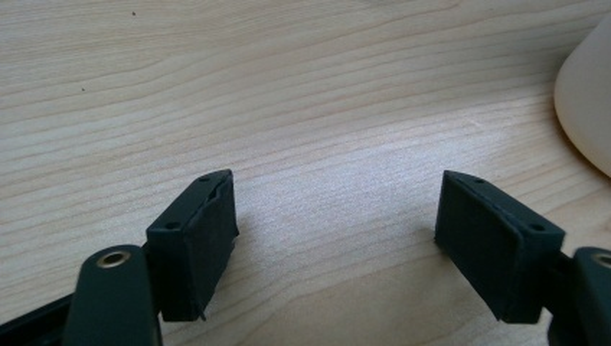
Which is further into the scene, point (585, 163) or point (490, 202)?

point (585, 163)

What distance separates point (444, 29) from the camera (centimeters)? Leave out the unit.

16.0

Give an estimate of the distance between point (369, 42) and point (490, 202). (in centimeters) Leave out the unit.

11.0

